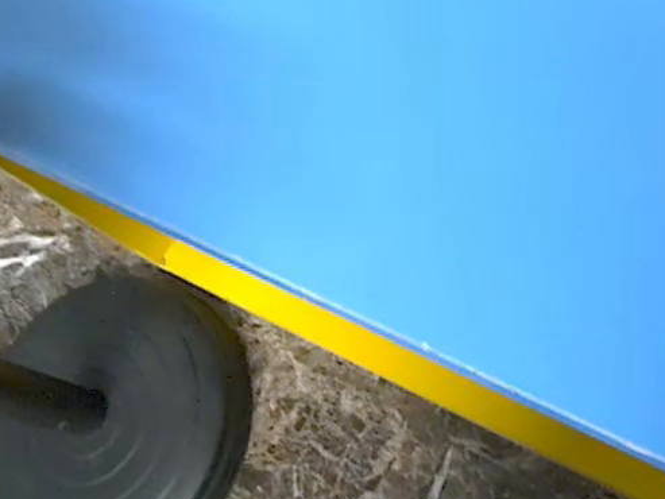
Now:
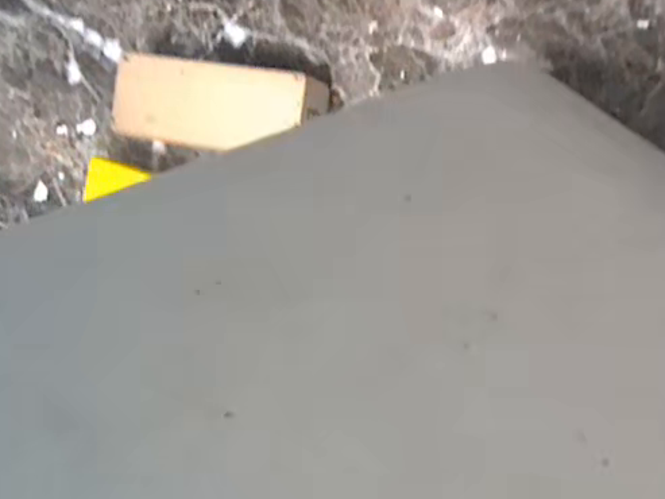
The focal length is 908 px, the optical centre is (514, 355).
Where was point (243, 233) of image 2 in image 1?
out of view
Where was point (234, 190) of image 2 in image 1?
out of view
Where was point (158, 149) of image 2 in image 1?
out of view
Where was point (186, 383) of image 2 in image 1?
out of view
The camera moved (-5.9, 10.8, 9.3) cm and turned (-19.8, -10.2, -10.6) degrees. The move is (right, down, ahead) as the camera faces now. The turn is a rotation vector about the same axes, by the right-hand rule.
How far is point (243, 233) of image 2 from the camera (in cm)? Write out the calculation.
Same point in image 1: out of view, so can't triangulate
Depth ≈ 16.2 cm
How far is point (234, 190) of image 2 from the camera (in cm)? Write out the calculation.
Same point in image 1: out of view, so can't triangulate
Depth ≈ 16.9 cm
